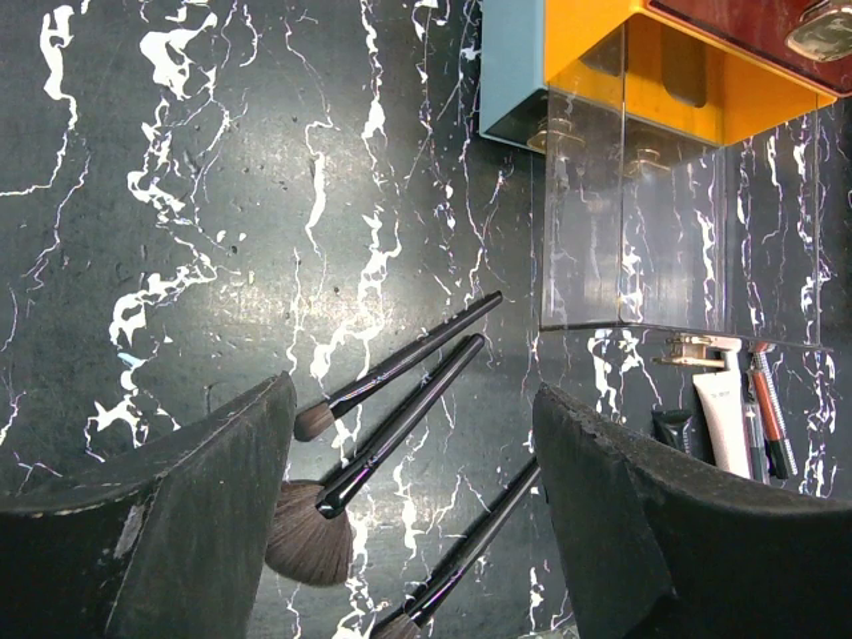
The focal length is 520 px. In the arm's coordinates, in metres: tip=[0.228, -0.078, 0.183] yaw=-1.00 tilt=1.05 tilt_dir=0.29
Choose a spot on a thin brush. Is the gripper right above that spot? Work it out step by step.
Thin brush: pixel (321, 416)
Spot straight below the gripper: (285, 385)
Gap right in the image ≈ 0.018 m
Gap up in the image ≈ -0.018 m
Image right, in the arm's axes = (cos(yaw), sin(yaw)) = (cos(-1.00), sin(-1.00)) = (0.540, -0.841)
Image up, in the arm's axes = (-sin(yaw), cos(yaw)) = (0.841, 0.540)
Move = gap right × image right + gap up × image up = 0.018 × (0.540, -0.841) + (-0.018) × (0.841, 0.540) = (-0.005, -0.025) m
New position = tip + move = (0.228, -0.078) + (-0.005, -0.025) = (0.223, -0.103) m
Distance to move = √((-0.005)² + (-0.025)²) = 0.025 m
Lined up (within 0.02 m)? 0.025 ≥ 0.02, so no
